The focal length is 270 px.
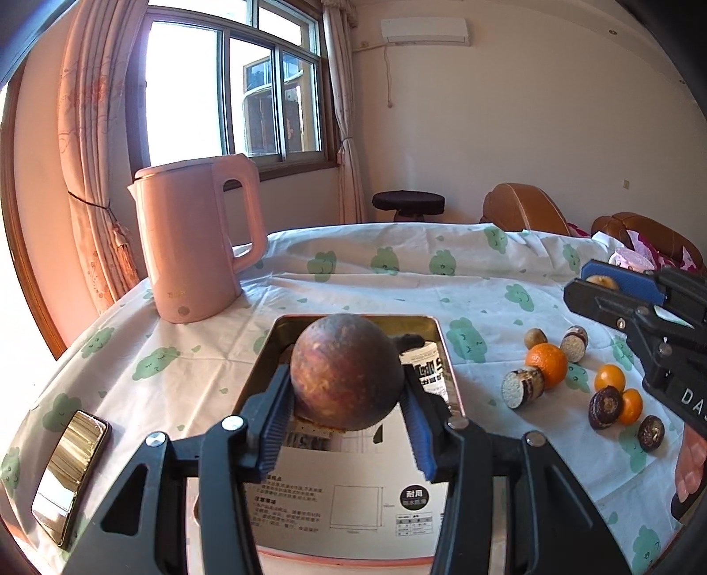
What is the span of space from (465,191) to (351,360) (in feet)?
8.51

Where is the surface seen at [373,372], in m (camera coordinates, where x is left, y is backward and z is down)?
(-0.010, -0.091, 0.024)

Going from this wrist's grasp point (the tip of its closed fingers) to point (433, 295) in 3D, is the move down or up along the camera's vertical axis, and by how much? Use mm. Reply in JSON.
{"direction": "up", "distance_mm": 44}

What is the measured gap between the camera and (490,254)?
1.325 feet

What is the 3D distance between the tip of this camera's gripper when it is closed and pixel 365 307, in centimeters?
20.9

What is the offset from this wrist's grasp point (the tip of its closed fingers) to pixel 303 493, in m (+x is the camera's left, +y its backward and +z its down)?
(0.028, -0.016, 0.092)

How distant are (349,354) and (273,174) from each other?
1639 mm

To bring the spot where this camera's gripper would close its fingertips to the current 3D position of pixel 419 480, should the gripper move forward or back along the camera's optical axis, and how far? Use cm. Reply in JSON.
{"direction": "forward", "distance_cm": 1.9}

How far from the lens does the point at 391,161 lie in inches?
90.36

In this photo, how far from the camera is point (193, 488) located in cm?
13.4

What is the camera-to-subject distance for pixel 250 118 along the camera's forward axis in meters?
1.31

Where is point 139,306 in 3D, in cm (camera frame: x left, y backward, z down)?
(31.9, -32.8, 0.6)

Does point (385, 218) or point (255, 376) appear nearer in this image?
point (255, 376)

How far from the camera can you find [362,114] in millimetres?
2121

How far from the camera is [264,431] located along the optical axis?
73 millimetres

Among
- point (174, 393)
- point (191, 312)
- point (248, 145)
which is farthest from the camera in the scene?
point (248, 145)

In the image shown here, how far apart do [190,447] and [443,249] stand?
0.42 meters

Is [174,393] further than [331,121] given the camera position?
No

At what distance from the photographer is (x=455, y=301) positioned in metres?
0.34

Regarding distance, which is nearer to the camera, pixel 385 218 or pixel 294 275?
pixel 294 275

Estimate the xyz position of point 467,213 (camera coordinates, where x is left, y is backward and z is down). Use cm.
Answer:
(-115.4, -228.0, -84.2)

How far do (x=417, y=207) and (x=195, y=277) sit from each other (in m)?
1.91

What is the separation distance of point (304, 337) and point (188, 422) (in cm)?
17.7

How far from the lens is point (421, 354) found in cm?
24.5

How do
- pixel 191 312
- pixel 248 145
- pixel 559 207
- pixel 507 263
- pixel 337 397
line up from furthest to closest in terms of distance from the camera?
pixel 559 207 > pixel 248 145 > pixel 507 263 > pixel 191 312 > pixel 337 397

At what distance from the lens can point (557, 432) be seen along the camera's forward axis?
0.511ft

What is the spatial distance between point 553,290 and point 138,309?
661mm
